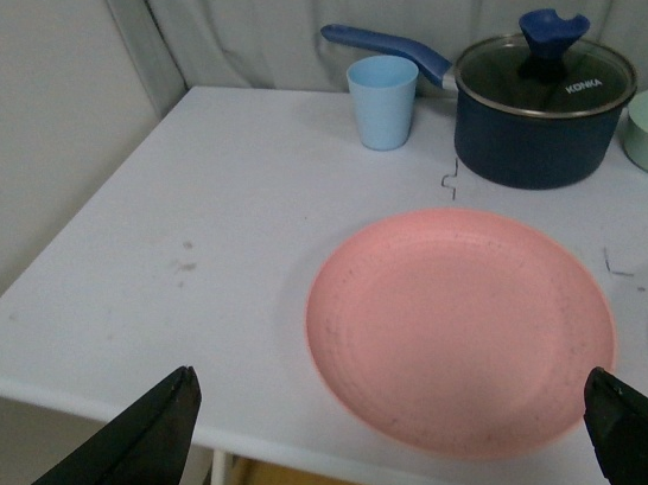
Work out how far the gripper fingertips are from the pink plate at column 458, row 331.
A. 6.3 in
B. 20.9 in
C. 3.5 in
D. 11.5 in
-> D. 11.5 in
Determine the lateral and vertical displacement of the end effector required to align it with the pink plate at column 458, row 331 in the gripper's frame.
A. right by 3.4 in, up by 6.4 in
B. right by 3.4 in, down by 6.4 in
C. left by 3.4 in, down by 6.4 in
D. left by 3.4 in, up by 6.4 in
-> B. right by 3.4 in, down by 6.4 in
